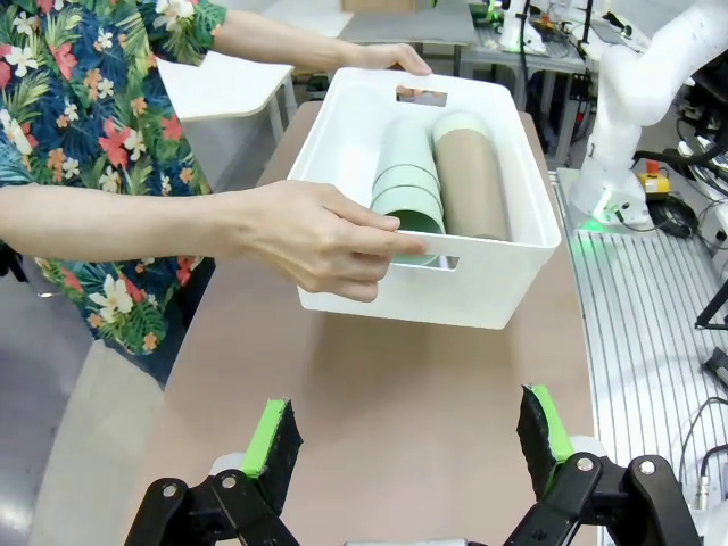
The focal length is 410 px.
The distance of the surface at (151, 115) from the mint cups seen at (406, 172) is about 40 cm.
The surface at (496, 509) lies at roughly 42 cm from the camera.
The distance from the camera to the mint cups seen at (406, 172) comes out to 45 cm.
